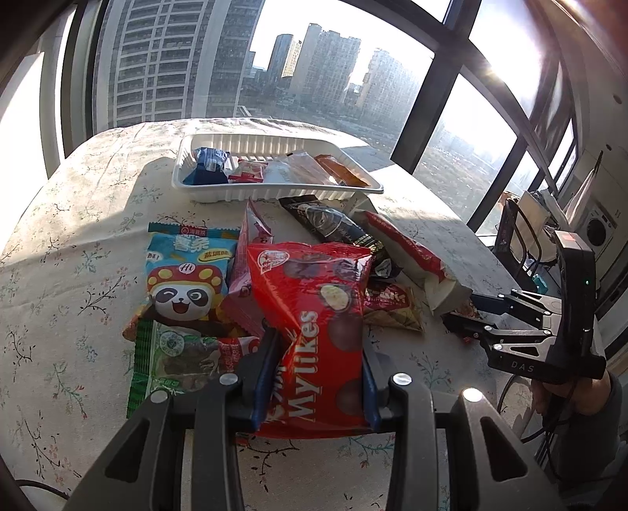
Query: Range to the point at (420, 361)? Give it in mm.
Result: 174
Query: How far is the point at (136, 119) from where the picture was taken? Give it in mm.
Result: 414
Query: depth of the point at (382, 309) relative to the point at (195, 296), how much more
Give it in mm.
Result: 51
Query: In three-dimensional space, how far apart are the point at (420, 361) and the point at (136, 119)? Give it in mm.
Result: 779
Query: Say the depth of the point at (148, 265). Give it in mm.
Result: 133
